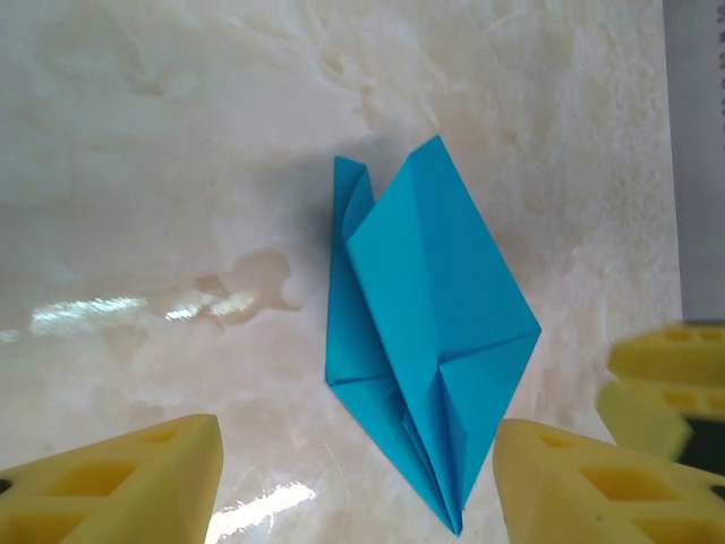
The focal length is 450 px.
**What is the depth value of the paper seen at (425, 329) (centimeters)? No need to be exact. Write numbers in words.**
nineteen centimetres

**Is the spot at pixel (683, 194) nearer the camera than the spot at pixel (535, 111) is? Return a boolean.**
false

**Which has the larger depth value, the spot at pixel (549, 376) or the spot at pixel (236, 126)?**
the spot at pixel (549, 376)

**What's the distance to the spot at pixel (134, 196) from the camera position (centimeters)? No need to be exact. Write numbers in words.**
fifteen centimetres

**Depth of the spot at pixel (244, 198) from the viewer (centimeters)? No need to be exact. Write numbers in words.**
seventeen centimetres

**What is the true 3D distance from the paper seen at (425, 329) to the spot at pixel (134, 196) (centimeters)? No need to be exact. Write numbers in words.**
twelve centimetres

